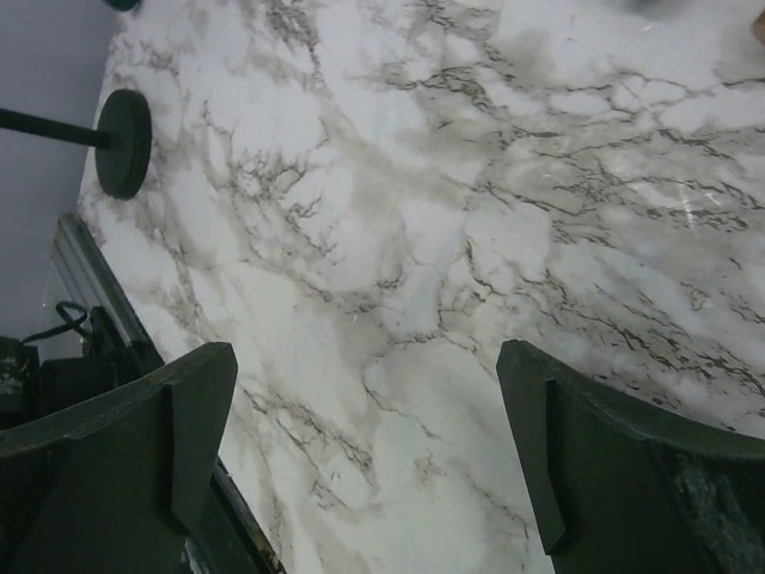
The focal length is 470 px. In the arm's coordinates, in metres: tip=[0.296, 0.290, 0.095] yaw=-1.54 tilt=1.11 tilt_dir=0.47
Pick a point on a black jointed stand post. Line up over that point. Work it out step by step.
Black jointed stand post: pixel (121, 140)
Going straight down, the gripper lands at: (488, 342)
Gap right in the picture ~ -0.377 m
Gap up in the picture ~ 0.190 m
Picture right, in the arm's axes = (cos(yaw), sin(yaw)) = (cos(-1.54), sin(-1.54)) = (0.031, -1.000)
Picture up, in the arm's axes = (-sin(yaw), cos(yaw)) = (1.000, 0.031)
Move = gap right * picture right + gap up * picture up = -0.377 * (0.031, -1.000) + 0.190 * (1.000, 0.031) = (0.178, 0.383) m
Goal = tip + move = (0.296, 0.290) + (0.178, 0.383) = (0.474, 0.673) m
Length of the move = sqrt(0.178**2 + 0.383**2) = 0.422 m
Lined up already (within 0.02 m)? 0.422 >= 0.02, so no
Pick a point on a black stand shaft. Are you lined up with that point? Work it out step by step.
Black stand shaft: pixel (97, 140)
Going straight down, the gripper lands at: (488, 342)
Gap right in the picture ~ -0.400 m
Gap up in the picture ~ 0.192 m
Picture right, in the arm's axes = (cos(yaw), sin(yaw)) = (cos(-1.54), sin(-1.54)) = (0.031, -1.000)
Picture up, in the arm's axes = (-sin(yaw), cos(yaw)) = (1.000, 0.031)
Move = gap right * picture right + gap up * picture up = -0.400 * (0.031, -1.000) + 0.192 * (1.000, 0.031) = (0.180, 0.406) m
Goal = tip + move = (0.296, 0.290) + (0.180, 0.406) = (0.476, 0.696) m
Length of the move = sqrt(0.180**2 + 0.406**2) = 0.444 m
Lined up (within 0.02 m)? 0.444 >= 0.02, so no
